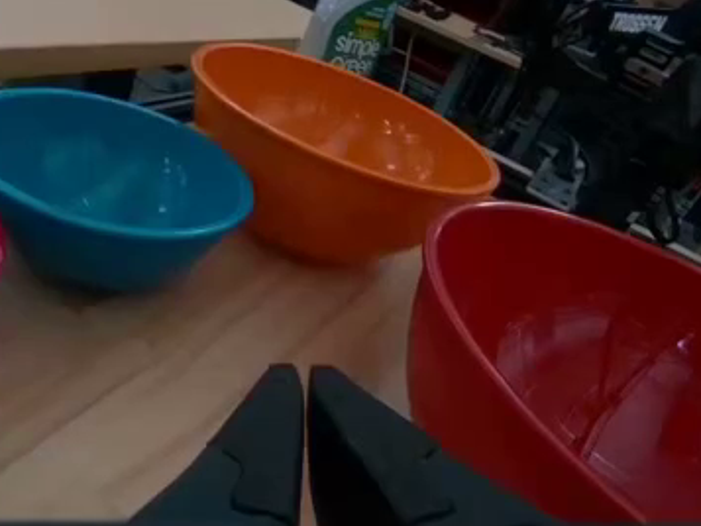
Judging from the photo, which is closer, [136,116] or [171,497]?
[171,497]

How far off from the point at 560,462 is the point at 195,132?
0.273 meters

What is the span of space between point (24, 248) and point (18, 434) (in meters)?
0.088

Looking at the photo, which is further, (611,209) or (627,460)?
(611,209)

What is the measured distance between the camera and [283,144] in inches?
13.58

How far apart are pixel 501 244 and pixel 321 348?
0.111m

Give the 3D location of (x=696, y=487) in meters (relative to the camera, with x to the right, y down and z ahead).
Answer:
(0.166, 0.110, 0.330)

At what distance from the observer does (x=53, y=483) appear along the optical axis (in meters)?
0.218

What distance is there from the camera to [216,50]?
44.1 cm

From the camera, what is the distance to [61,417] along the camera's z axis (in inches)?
9.61

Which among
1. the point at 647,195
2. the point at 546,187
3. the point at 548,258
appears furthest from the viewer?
the point at 546,187

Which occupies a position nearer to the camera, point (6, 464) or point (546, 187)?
point (6, 464)

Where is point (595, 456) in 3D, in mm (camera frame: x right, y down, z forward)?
(121, 97, 334)

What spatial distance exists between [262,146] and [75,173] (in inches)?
4.25

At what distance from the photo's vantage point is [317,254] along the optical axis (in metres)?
0.407

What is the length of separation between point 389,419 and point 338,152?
0.442m

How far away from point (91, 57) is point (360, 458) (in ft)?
1.797

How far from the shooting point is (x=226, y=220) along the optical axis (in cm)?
30.1

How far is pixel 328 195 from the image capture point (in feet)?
1.183

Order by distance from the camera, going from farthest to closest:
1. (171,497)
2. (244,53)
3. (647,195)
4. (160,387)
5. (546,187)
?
(546,187) > (647,195) > (244,53) > (160,387) > (171,497)

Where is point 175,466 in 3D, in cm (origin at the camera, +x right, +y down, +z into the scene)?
(-7.1, 8.3, 24.8)

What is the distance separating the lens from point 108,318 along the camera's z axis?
0.305 metres

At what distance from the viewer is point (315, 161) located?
347 mm
